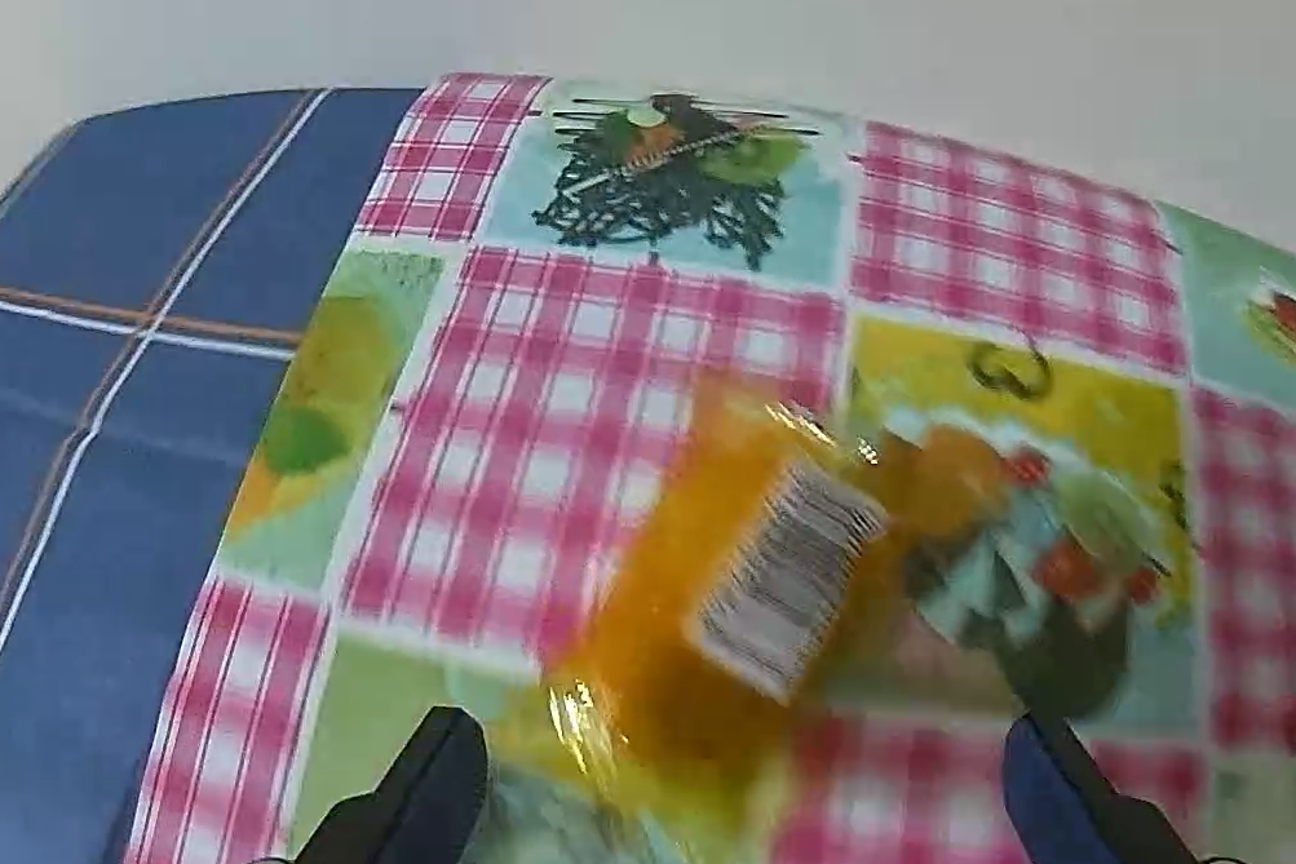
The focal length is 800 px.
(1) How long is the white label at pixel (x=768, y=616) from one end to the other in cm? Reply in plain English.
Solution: It comes to about 4.6 cm.
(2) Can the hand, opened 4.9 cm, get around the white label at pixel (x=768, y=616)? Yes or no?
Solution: Yes
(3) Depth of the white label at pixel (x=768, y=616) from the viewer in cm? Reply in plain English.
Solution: Approximately 15.5 cm.
